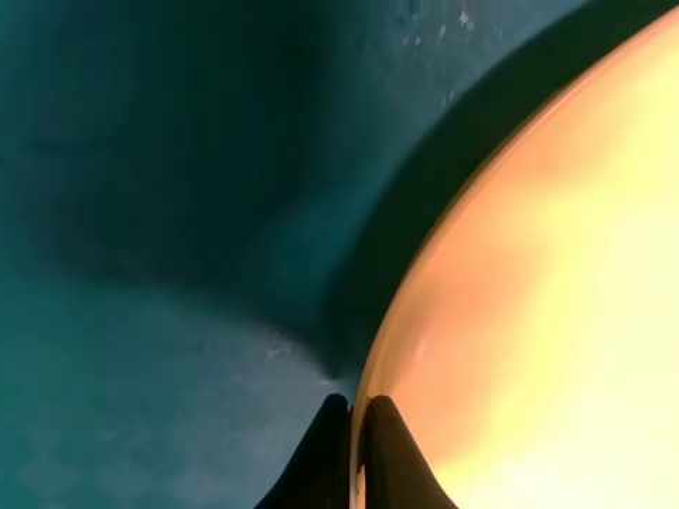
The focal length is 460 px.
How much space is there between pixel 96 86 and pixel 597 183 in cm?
9.2

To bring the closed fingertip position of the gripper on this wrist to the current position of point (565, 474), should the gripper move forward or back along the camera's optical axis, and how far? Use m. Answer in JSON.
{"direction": "forward", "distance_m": 0.021}

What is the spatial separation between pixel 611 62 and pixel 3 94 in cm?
10.5

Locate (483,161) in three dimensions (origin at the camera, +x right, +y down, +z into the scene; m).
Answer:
(0.027, -0.017, 0.084)

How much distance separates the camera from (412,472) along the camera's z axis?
6.2cm

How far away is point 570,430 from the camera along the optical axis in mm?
111

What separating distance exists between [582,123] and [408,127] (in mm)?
32

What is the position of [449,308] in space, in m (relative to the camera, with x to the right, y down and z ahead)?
(0.023, 0.011, 0.094)

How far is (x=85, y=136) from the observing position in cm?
8.2

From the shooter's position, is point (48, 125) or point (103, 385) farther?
point (103, 385)

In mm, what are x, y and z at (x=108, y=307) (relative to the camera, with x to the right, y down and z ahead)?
(-47, 11, 96)

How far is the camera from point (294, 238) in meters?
0.090

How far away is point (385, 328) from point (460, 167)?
35 millimetres

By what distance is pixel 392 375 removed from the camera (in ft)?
0.322

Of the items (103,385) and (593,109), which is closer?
(593,109)

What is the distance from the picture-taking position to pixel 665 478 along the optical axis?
0.393ft

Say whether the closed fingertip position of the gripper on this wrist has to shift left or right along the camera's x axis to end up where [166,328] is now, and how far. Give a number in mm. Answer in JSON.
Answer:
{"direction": "left", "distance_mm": 39}

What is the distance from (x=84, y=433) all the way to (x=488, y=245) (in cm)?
10.1

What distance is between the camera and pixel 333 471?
64 millimetres

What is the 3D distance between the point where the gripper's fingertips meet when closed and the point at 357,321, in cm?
2.0

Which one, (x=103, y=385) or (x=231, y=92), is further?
(x=103, y=385)

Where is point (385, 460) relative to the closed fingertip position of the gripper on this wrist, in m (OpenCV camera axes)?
(0.004, -0.004, -0.029)

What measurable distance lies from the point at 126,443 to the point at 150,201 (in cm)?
6.2

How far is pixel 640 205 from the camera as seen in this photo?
0.292 feet

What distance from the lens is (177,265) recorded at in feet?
0.303
